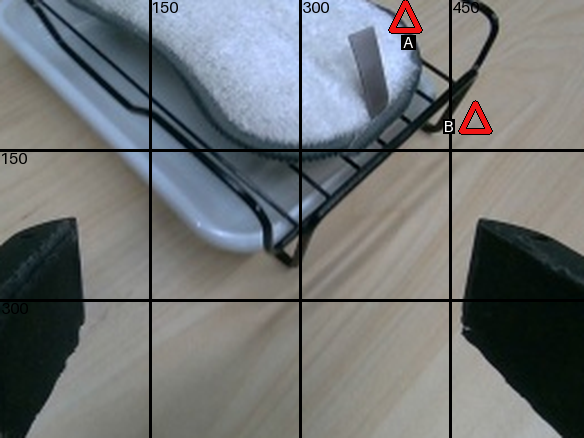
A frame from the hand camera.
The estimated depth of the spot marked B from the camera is 10.4 inches.
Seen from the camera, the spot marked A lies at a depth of 11.7 inches.
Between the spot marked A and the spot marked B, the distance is 3.2 inches.
